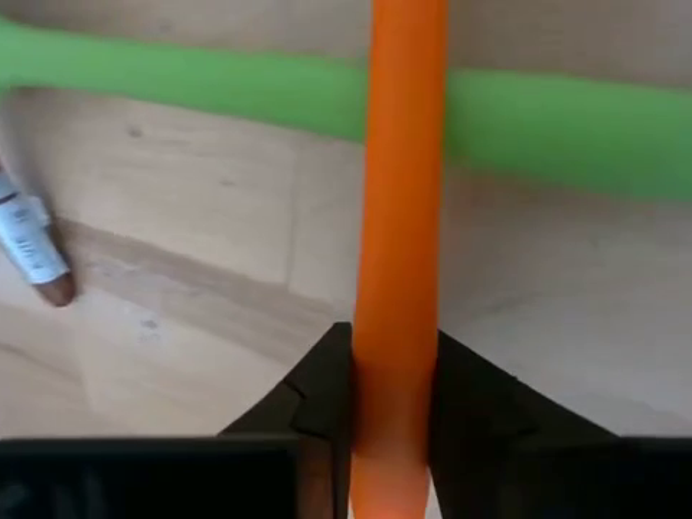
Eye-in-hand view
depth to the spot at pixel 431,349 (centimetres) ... 8.0
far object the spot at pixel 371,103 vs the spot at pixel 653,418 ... spot at pixel 653,418
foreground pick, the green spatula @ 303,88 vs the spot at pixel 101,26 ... green spatula @ 303,88
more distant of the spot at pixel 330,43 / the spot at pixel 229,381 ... spot at pixel 229,381
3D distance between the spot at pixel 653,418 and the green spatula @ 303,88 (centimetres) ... 10.3
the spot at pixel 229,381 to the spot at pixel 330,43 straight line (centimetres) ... 10.5
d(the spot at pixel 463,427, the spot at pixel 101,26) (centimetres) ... 10.8
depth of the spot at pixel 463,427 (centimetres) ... 7.1
